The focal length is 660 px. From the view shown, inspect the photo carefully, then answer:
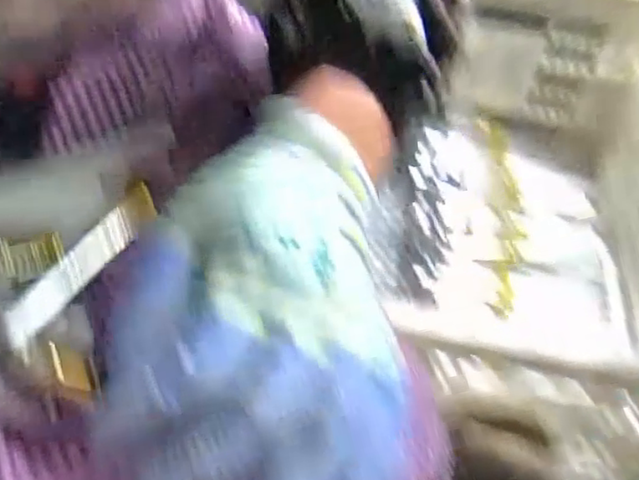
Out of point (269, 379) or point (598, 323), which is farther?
point (598, 323)

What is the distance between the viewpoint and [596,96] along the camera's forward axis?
79.0 cm

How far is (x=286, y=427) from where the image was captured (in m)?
0.207

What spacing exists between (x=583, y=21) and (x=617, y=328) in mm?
367

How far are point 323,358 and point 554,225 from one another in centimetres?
64.9

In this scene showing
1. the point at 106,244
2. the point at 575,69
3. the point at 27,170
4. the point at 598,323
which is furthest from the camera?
the point at 575,69

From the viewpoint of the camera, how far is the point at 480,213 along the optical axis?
0.707 meters

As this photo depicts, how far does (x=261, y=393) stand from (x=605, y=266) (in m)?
0.600

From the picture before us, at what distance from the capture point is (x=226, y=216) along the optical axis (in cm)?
23.4

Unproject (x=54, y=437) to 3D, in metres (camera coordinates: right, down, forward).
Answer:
(-0.107, 0.079, 0.267)

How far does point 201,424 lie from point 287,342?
37mm

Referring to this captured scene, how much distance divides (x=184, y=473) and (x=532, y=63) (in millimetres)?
727

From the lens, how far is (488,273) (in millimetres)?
663

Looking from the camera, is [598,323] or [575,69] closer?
[598,323]

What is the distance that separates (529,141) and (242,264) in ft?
2.366

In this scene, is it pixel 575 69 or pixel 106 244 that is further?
pixel 575 69

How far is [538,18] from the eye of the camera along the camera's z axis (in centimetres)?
79.2

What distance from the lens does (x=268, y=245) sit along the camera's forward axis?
0.222m

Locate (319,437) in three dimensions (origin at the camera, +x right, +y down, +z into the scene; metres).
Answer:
(0.000, 0.063, 0.210)

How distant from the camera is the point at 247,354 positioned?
21.0 centimetres

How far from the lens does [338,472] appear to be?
0.211 meters

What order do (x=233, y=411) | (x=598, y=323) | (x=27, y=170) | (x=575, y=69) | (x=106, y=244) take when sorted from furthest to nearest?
1. (x=575, y=69)
2. (x=598, y=323)
3. (x=27, y=170)
4. (x=106, y=244)
5. (x=233, y=411)

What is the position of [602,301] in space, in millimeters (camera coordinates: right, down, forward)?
(305, 66, 702)
